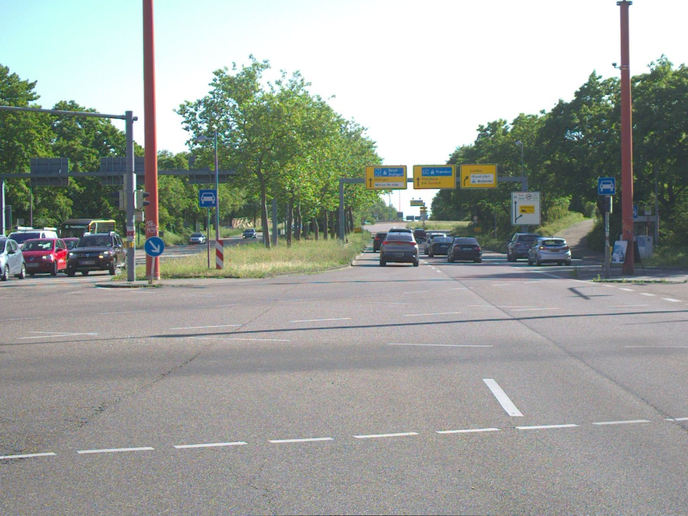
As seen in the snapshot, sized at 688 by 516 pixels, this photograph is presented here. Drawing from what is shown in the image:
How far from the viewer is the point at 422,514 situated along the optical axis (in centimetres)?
831

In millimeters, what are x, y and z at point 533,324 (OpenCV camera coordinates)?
(3185, 1114, 24721)

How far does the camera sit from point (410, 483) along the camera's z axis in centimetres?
937

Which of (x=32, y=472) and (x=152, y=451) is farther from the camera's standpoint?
(x=152, y=451)

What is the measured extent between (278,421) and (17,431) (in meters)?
2.11

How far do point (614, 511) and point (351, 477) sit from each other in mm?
1991

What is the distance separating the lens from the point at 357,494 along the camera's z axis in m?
8.92

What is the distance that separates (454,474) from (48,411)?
459 cm

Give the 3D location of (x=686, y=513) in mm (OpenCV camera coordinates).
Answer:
(1940, 1434, 8318)

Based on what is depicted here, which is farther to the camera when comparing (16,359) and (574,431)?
(16,359)

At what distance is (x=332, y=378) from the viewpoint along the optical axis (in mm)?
15652

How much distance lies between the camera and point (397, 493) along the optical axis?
8.90 metres

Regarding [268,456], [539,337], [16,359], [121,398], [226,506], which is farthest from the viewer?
[539,337]

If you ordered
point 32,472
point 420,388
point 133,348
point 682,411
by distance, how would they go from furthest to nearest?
point 133,348
point 420,388
point 682,411
point 32,472

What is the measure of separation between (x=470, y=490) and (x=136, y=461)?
2.46 meters

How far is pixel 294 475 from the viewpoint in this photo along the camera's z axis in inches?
381

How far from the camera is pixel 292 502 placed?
342 inches

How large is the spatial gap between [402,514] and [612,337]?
13475mm

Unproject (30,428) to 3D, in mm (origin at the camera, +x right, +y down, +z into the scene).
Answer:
(-2540, 1375, 11985)

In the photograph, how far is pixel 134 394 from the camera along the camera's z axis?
46.7 feet

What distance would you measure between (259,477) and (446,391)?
5153mm

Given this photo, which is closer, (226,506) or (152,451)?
(226,506)

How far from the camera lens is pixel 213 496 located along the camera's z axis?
894cm
